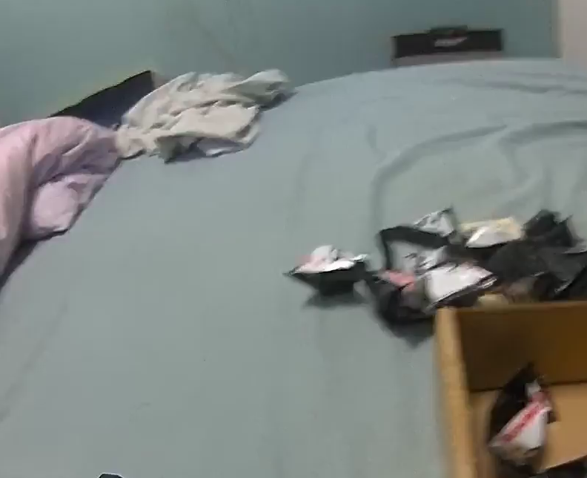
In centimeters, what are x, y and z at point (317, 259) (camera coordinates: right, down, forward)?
(1.9, 1.6, 36.3)

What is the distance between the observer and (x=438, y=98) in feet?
2.35

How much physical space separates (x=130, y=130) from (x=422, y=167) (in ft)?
2.09

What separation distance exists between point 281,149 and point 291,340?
1.247 feet

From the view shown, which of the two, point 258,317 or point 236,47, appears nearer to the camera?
point 258,317

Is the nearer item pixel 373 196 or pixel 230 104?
pixel 373 196

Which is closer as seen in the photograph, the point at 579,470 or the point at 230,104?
the point at 579,470

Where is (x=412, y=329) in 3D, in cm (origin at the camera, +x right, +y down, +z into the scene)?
(8.7, 6.4, 32.4)

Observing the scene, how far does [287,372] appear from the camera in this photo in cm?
31.7

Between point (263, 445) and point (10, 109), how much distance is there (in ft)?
6.91

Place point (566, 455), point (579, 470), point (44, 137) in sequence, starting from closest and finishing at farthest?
point (579, 470), point (566, 455), point (44, 137)

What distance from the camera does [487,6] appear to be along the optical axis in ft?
5.17

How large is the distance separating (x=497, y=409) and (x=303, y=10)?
1716mm

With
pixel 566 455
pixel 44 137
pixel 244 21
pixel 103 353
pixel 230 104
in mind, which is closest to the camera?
pixel 566 455

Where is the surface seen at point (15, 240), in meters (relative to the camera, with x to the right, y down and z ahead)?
(-0.423, -0.020, 0.613)

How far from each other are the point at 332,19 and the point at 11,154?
1.36 meters

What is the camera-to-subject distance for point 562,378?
9.73 inches

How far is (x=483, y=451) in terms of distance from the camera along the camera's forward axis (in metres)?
0.23

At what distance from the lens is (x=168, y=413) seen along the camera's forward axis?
1.023 feet

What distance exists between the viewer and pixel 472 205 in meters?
0.43

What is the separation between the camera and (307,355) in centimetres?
32.6

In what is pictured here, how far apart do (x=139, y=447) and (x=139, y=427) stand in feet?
0.06

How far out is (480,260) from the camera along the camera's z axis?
0.33 metres
